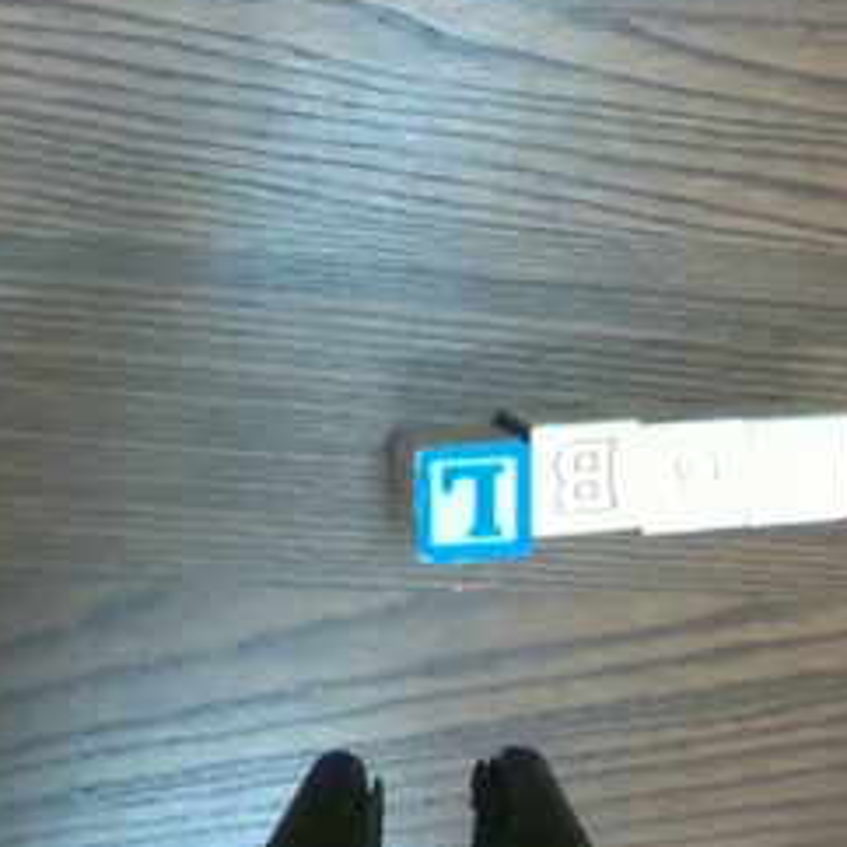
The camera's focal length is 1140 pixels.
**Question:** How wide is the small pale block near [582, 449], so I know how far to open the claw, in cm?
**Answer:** 2.5

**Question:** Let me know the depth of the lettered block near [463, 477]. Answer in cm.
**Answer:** 28.7

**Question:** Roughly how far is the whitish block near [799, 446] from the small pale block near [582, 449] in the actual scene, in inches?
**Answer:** 2.4

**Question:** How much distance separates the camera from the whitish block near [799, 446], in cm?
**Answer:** 30.4

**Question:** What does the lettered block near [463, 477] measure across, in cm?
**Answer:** 3.0

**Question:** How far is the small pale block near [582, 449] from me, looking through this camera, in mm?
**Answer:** 293

